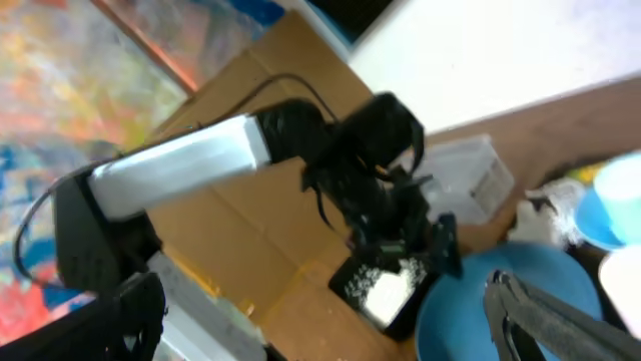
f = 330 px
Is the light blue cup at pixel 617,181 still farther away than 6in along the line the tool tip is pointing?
yes
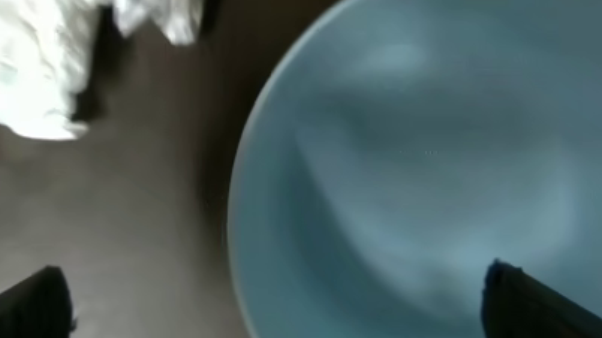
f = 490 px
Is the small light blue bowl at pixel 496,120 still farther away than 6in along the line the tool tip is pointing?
no
